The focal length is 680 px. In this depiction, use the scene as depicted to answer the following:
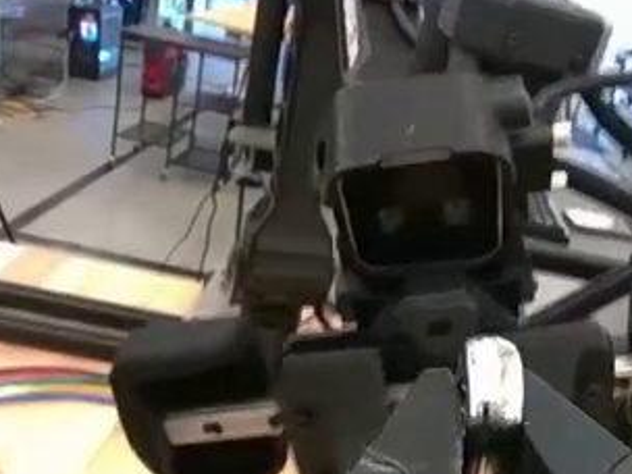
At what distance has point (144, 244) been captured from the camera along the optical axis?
2.92 meters

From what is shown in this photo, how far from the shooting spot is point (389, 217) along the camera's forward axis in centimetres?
18.8

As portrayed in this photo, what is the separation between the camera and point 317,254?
0.57m

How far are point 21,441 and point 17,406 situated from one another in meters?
0.04

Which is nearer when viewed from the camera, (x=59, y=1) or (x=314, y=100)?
(x=314, y=100)

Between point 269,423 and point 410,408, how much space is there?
125 millimetres

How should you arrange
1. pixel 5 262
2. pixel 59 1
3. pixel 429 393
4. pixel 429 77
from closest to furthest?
1. pixel 429 393
2. pixel 429 77
3. pixel 5 262
4. pixel 59 1

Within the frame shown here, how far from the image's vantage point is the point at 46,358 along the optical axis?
0.62 meters

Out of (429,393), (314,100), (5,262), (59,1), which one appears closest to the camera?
(429,393)

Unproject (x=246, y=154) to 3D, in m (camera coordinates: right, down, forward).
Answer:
(-0.107, -0.131, 1.133)

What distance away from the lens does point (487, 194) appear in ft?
0.60

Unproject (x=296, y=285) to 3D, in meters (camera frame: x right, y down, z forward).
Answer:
(-0.015, 0.042, 0.580)

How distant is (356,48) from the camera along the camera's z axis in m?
0.36

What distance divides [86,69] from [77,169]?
5.264 feet

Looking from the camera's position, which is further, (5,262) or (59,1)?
(59,1)

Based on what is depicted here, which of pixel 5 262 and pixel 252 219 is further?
pixel 5 262

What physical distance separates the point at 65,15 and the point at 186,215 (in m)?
2.28

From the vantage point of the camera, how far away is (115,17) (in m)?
4.89

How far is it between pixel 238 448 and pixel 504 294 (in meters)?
0.10

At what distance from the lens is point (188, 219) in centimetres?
325.1

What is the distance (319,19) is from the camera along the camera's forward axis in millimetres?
510

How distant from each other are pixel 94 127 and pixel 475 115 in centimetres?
432.0

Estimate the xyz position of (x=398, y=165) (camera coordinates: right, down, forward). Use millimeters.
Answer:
(22, -18, 176)
